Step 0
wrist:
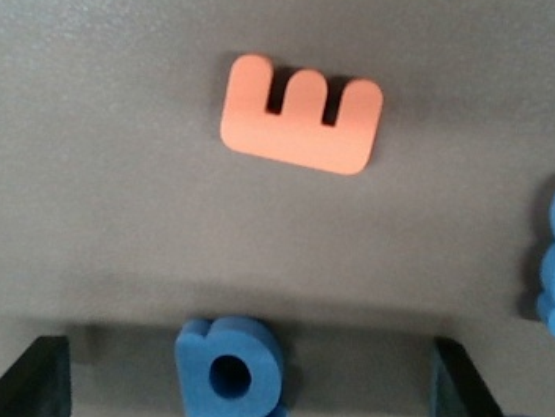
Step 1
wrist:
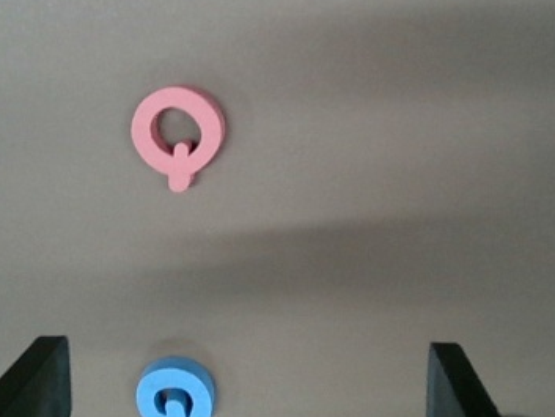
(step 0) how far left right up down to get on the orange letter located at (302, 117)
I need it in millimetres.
13 millimeters to the right / 70 millimeters up
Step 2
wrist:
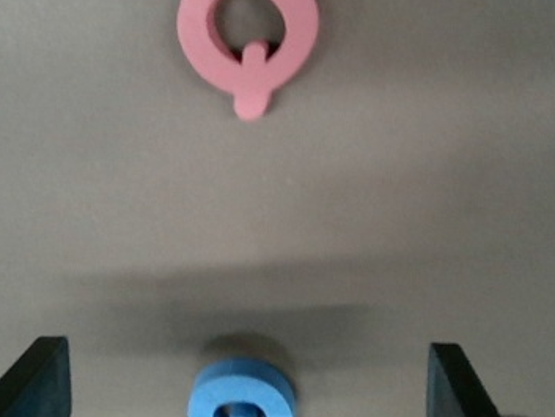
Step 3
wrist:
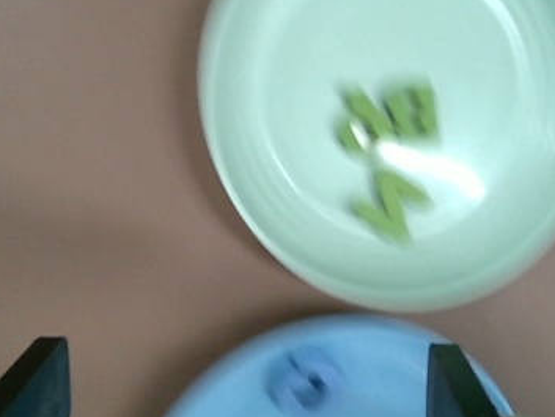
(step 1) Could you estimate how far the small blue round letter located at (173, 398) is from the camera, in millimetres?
252 millimeters
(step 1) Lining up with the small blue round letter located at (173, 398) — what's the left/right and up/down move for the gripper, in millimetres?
37 millimeters to the left / 52 millimeters down
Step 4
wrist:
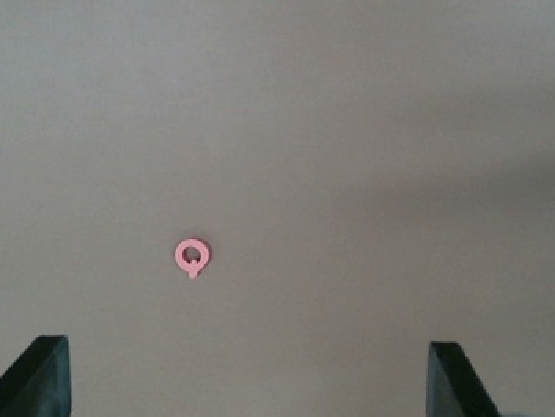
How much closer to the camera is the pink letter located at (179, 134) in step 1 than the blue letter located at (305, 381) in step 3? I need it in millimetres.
69 millimeters
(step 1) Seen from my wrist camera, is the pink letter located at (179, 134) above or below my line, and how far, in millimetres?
59 millimeters up
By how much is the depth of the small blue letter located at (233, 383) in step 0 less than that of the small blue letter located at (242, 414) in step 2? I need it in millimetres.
35 millimeters
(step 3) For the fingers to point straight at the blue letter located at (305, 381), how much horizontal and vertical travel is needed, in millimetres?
19 millimeters to the right / 67 millimeters down
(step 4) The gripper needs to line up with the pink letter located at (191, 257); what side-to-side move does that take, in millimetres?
85 millimeters to the left
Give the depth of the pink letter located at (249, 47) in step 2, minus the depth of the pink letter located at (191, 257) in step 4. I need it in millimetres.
-451 millimeters
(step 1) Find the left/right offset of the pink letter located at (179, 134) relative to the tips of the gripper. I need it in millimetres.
30 millimeters to the left
